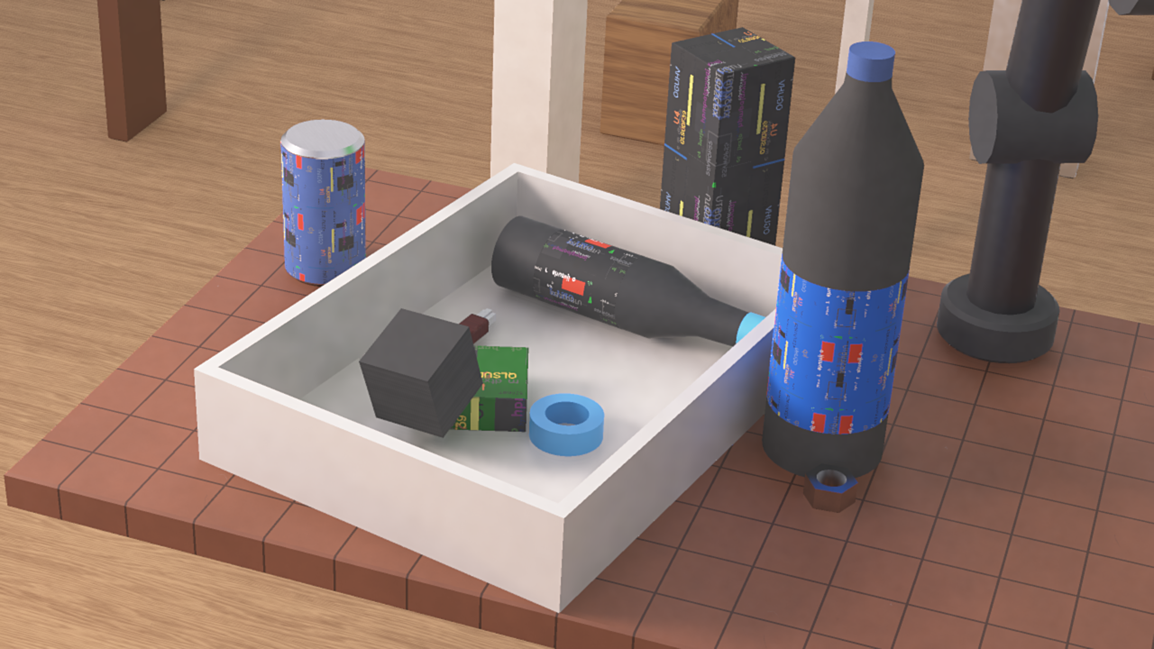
3D dist the nut near (x=830, y=488) to the surface at (x=953, y=227) (metres) = 2.1
camera depth of the surface at (x=278, y=198) (metres) = 3.5
the bottle near (x=844, y=275) or the can near (x=323, y=200) in front = bottle
camera depth of the surface at (x=790, y=367) (metres) = 1.4
